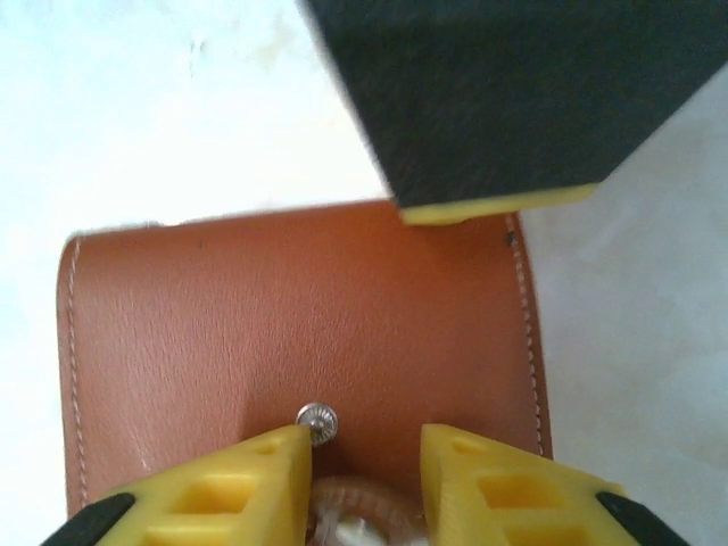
Question: How far does the arm still need to advance before the fingertips are even with the small silver stud at (317,423) in mm?
Answer: 6 mm

Question: What translation, sideways and vertical only, points the jaws at the small silver stud at (317,423) in mm?
Answer: Left: 11 mm, up: 1 mm

Question: left or right of the jaws: the card holder at (296,319)
Answer: Left

Question: In the wrist cam, what up/down offset separates the end effector's pointing axis from the card holder at (296,319) in mm?
Answer: Up: 20 mm

